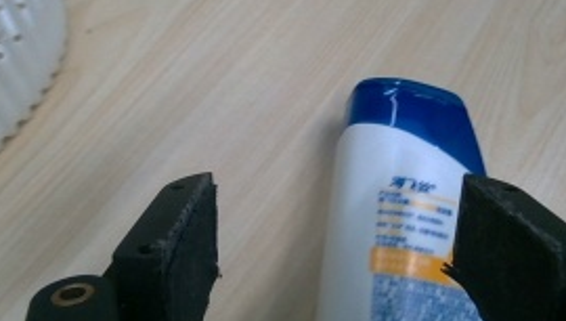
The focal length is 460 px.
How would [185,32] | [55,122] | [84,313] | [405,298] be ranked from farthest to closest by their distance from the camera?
[185,32] > [55,122] > [405,298] > [84,313]

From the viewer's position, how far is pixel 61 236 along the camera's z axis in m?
0.16

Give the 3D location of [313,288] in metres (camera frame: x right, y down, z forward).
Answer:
(0.011, 0.045, 0.159)

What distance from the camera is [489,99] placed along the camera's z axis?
8.07 inches

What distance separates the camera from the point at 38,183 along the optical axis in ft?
0.54

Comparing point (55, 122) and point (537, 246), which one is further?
point (55, 122)

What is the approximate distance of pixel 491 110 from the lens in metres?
0.20

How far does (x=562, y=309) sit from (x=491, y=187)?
0.093ft

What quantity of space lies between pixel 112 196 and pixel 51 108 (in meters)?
0.04

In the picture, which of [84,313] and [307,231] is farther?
[307,231]

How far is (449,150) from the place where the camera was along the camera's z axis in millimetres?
149

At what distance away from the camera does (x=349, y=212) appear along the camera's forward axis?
14.1 centimetres

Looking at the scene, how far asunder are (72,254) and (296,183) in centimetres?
8.3

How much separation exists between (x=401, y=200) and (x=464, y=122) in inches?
1.66

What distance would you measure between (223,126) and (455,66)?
0.370 ft

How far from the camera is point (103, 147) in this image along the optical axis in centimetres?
17.4

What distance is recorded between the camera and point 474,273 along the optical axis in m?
0.09

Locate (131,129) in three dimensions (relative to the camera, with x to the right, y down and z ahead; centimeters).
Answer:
(-5.9, -1.2, 17.9)

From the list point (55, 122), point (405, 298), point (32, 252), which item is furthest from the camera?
point (55, 122)

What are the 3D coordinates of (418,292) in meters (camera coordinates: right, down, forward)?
(0.038, 0.037, 0.125)

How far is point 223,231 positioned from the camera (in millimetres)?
165

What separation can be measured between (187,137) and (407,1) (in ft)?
0.43

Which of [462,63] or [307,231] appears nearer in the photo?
[307,231]
